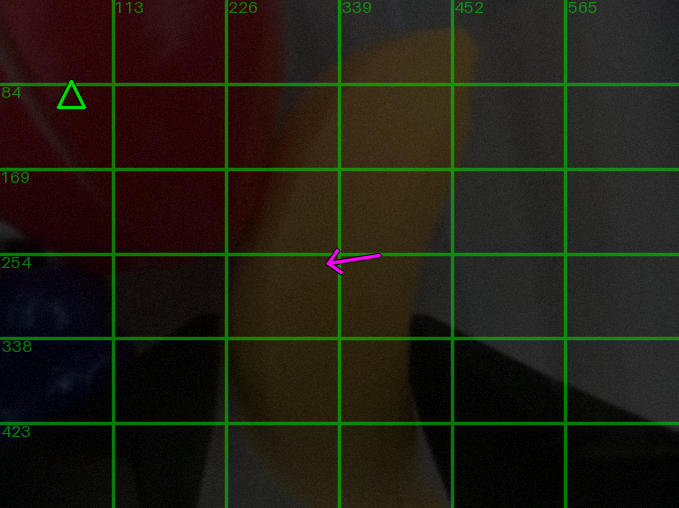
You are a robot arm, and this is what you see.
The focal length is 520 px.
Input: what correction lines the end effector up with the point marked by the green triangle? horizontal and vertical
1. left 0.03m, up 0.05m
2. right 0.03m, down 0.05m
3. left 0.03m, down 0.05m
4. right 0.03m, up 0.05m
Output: 1
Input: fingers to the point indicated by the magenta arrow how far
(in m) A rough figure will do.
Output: 0.03m
